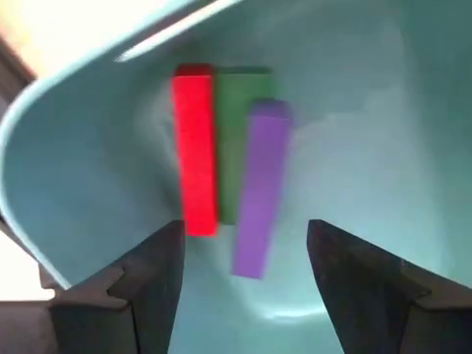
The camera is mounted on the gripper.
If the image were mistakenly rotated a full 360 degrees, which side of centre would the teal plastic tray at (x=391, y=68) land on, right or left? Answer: Right.
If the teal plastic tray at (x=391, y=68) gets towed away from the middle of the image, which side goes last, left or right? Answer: Left.
